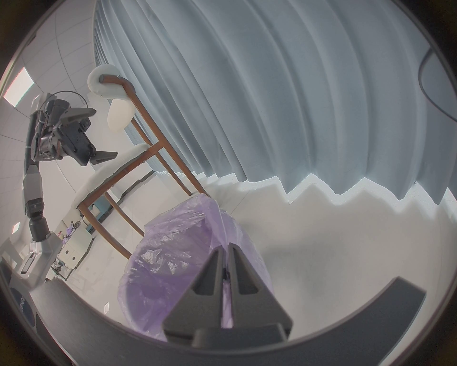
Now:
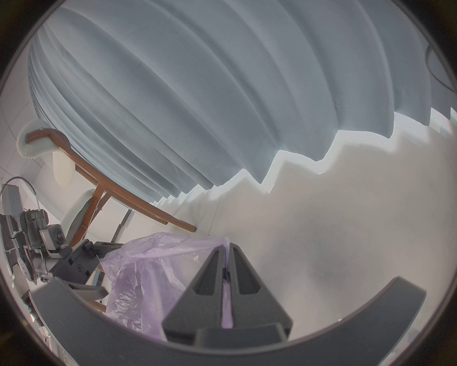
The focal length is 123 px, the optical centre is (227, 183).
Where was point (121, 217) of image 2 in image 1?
[144, 174]
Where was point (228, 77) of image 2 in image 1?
[295, 101]
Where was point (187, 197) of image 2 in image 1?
[218, 180]
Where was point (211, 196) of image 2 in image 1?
[240, 187]
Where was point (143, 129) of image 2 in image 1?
[210, 113]
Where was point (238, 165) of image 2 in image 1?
[273, 171]
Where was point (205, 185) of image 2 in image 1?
[240, 177]
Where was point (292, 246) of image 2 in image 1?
[292, 248]
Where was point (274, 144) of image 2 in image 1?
[309, 167]
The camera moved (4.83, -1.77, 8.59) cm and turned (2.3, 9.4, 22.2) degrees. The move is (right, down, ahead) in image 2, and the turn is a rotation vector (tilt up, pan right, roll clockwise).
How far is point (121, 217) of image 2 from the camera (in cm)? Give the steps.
In image 1: (144, 174)
Lens distortion: too large to triangulate
Depth by eye ≈ 250.5 cm
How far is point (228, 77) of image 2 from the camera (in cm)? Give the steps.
In image 1: (295, 101)
Lens distortion: too large to triangulate
Depth by eye ≈ 25.8 cm
